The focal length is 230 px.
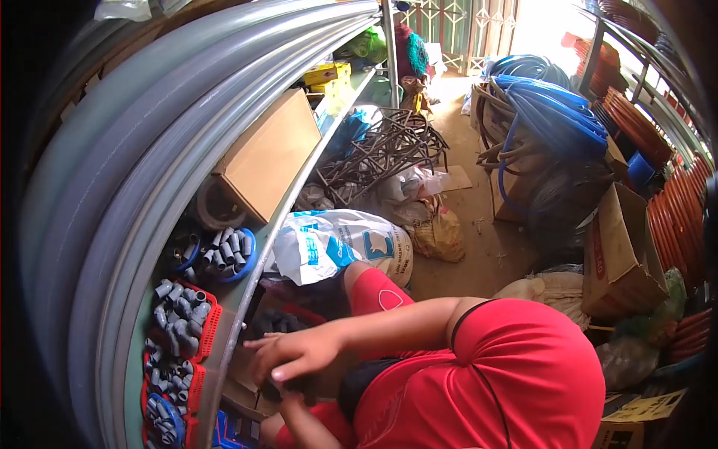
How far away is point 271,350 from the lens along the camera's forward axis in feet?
0.957

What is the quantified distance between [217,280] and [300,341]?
426mm

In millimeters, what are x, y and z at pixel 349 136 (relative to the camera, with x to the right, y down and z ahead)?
(-130, -556, 1277)

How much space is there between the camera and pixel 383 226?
1054mm

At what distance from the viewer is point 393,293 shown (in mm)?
611

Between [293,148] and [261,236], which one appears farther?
[293,148]

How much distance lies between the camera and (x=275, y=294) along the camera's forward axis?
39.25 inches

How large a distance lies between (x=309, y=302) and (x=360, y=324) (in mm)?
946

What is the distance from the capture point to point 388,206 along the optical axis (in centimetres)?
130.4

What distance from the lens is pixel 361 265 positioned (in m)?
0.695

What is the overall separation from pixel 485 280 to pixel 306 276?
1.051m

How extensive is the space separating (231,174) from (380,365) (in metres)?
0.606

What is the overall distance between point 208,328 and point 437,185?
4.163 ft

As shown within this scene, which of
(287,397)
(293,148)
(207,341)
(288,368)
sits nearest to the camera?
(288,368)

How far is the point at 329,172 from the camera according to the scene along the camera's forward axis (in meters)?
1.228

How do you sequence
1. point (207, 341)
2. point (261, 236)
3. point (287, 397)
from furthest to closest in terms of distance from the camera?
point (261, 236) → point (207, 341) → point (287, 397)

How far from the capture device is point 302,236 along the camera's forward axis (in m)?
0.700

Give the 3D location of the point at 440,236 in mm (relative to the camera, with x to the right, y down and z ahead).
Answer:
(380, 30, 1222)

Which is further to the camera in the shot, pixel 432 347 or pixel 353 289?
pixel 353 289

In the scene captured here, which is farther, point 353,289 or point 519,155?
point 519,155

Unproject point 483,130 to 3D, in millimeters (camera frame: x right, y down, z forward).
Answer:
(580, -514, 1005)

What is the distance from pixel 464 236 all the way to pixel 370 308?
0.934 metres

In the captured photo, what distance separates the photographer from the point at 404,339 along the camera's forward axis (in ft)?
1.112
